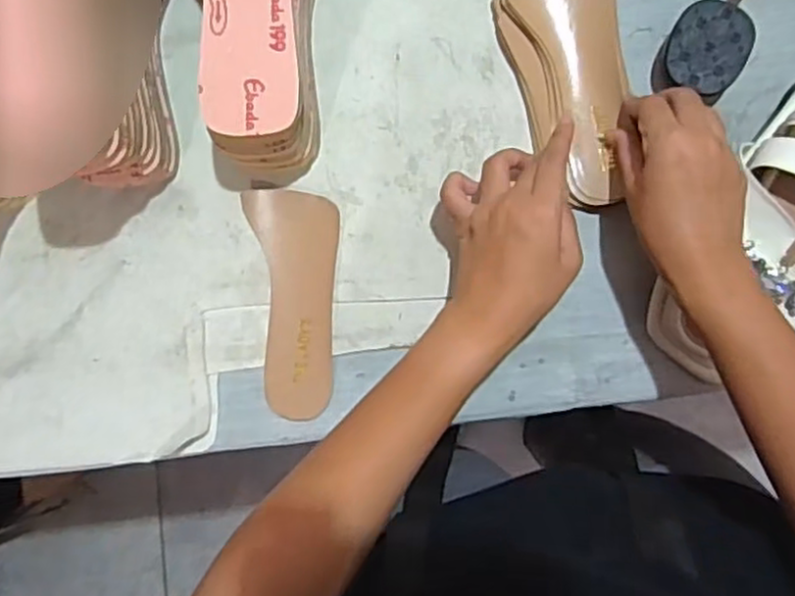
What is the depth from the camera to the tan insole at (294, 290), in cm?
48.7
